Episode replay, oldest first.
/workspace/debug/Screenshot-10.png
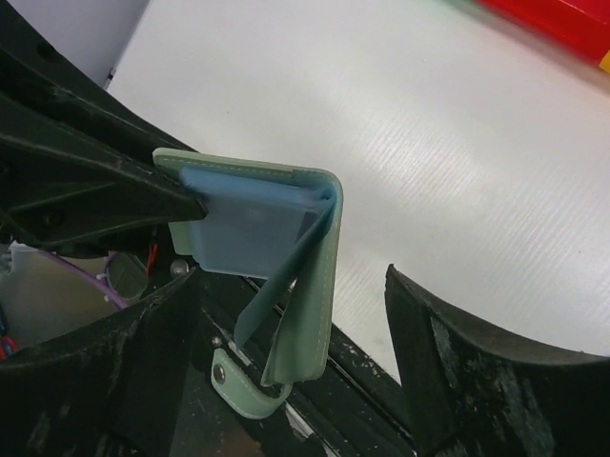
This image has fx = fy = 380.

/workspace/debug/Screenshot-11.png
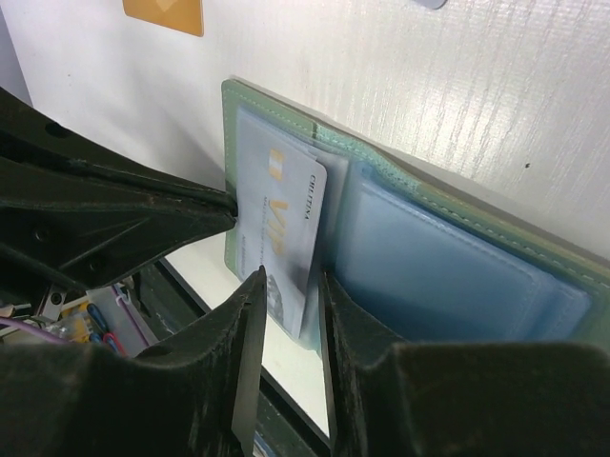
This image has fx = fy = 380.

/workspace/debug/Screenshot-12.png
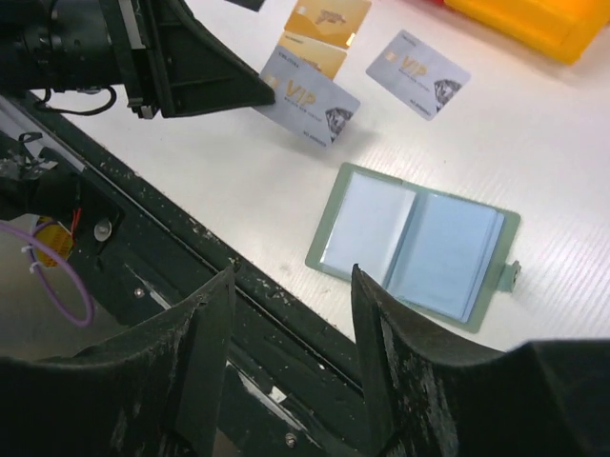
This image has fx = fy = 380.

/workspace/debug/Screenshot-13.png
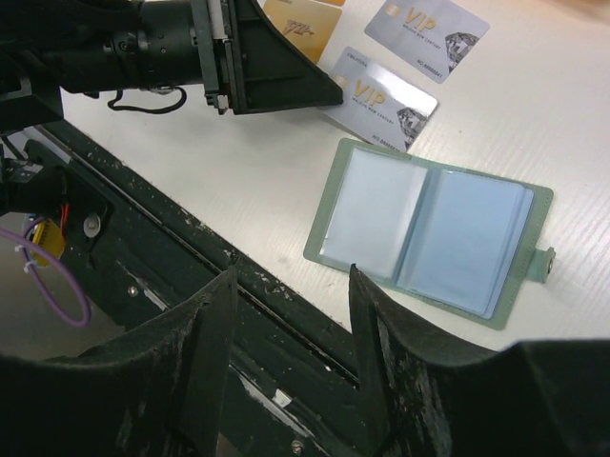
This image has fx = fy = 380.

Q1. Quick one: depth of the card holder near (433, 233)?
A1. 10.9 inches

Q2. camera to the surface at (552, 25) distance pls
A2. 10.2 inches

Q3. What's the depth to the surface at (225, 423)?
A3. 13.9 inches

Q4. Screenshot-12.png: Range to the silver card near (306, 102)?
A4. 11.9 inches

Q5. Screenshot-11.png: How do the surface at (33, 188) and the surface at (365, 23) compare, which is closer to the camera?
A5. The surface at (365, 23)

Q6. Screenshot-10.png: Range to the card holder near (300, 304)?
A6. 6.0 inches

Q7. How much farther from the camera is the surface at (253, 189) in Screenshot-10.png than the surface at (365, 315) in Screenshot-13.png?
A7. 1.9 inches

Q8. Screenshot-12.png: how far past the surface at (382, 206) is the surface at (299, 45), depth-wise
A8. 2.5 inches

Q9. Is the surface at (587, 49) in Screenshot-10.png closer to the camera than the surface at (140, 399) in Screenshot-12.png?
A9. No

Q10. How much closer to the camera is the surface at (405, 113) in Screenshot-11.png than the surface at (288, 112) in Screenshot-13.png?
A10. 9.5 inches

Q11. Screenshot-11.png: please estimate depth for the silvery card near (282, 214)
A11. 5.9 inches

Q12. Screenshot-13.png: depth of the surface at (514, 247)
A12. 10.2 inches

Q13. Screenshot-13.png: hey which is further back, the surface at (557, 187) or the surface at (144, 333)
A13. The surface at (557, 187)

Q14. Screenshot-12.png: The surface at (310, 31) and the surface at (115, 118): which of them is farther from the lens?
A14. The surface at (115, 118)

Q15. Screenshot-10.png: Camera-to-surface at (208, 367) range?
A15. 17.1 inches

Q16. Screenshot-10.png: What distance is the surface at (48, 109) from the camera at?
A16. 6.0 inches

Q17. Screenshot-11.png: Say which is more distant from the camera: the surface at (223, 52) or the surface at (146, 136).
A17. The surface at (146, 136)

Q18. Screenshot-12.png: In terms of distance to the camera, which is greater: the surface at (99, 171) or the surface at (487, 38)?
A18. The surface at (99, 171)

